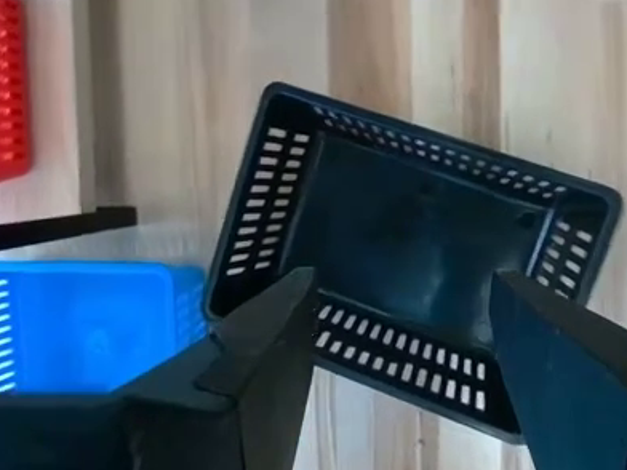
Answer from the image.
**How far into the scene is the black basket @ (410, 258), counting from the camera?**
About 27.5 centimetres.

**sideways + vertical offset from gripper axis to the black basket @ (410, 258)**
Right 1.2 centimetres; down 6.5 centimetres.

